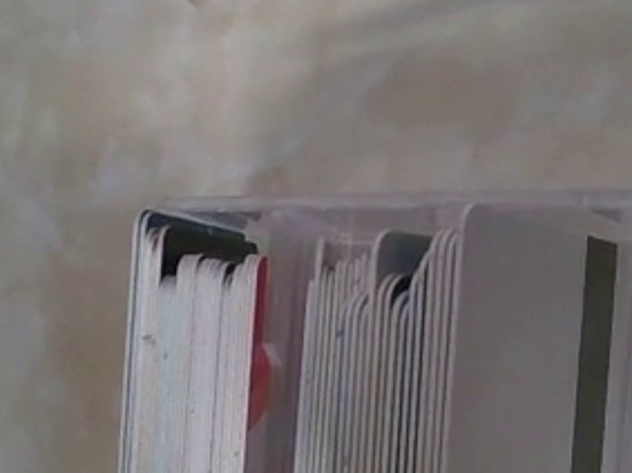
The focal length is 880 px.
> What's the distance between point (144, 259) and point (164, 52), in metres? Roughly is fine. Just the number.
0.10
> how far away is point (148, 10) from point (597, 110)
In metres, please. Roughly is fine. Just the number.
0.12
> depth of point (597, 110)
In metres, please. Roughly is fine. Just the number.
0.16
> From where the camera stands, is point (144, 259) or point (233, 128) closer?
point (144, 259)
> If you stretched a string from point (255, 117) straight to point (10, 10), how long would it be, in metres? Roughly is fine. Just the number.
0.10
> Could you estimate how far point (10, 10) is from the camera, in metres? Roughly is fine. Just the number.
0.27
